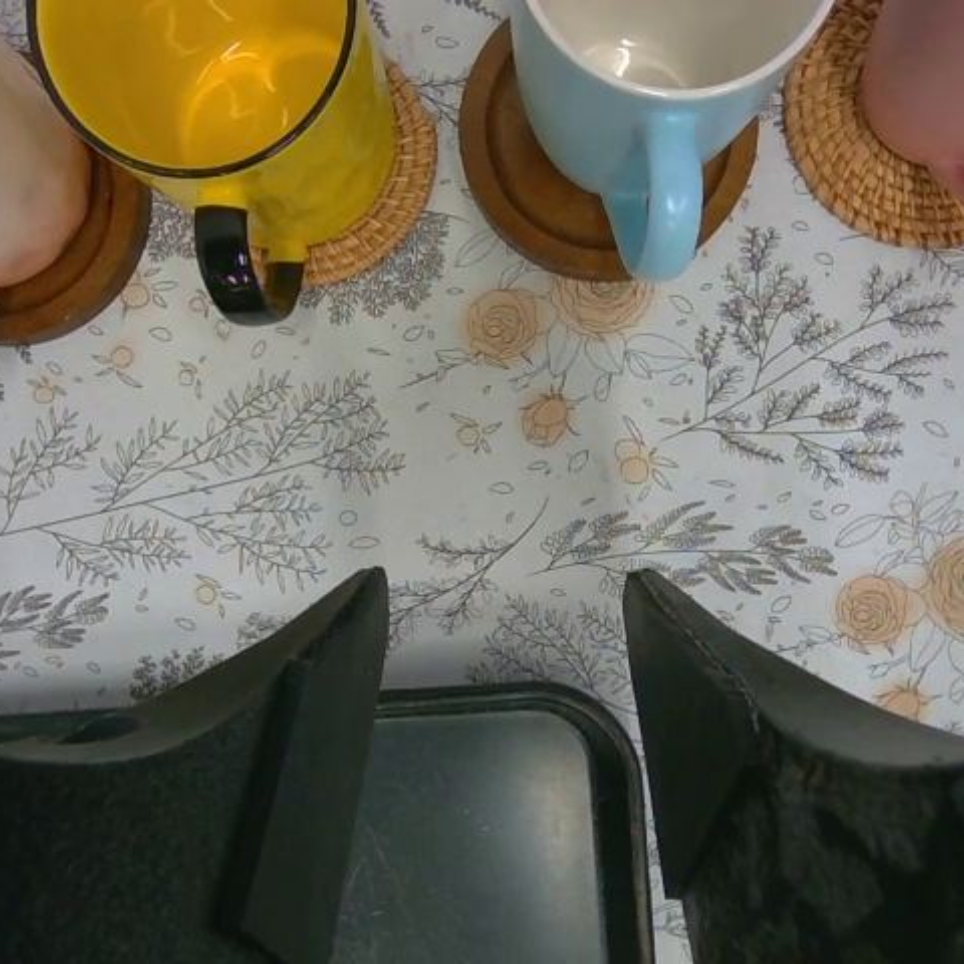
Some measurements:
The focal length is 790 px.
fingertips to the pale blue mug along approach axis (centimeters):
11.1
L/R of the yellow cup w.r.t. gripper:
left
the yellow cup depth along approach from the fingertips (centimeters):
20.6
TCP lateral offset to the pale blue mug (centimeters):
right 3.1
